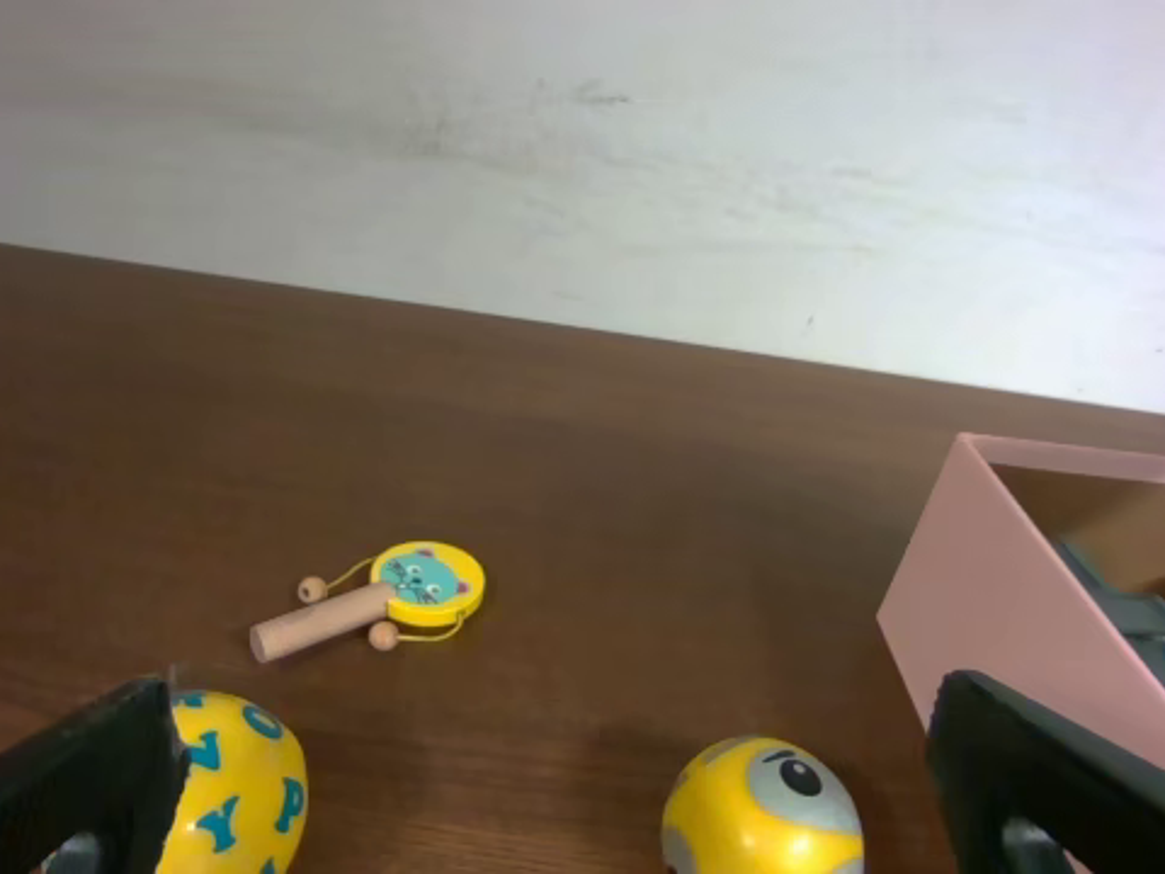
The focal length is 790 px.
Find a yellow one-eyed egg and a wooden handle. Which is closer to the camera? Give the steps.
Yellow one-eyed egg: pixel (758, 812), depth ~ 21.5 cm
Wooden handle: pixel (314, 622), depth ~ 30.9 cm
Depths: 21.5 < 30.9
Answer: yellow one-eyed egg
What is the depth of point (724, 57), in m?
0.527
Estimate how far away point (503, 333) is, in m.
0.604
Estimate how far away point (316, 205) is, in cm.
60.1
